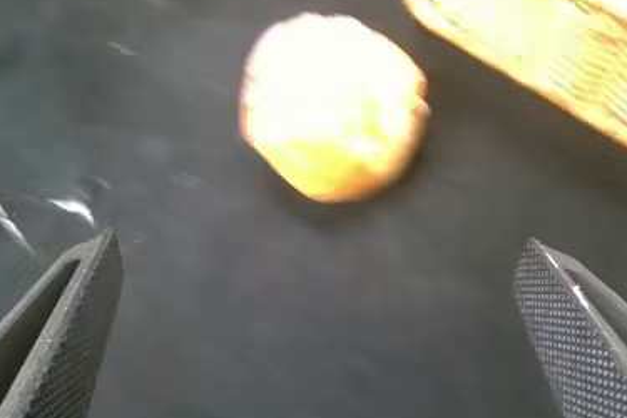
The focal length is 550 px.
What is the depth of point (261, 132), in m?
0.236
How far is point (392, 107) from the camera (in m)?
0.225
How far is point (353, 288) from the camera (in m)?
0.245
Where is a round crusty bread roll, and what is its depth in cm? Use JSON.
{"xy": [335, 109], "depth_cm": 22.2}
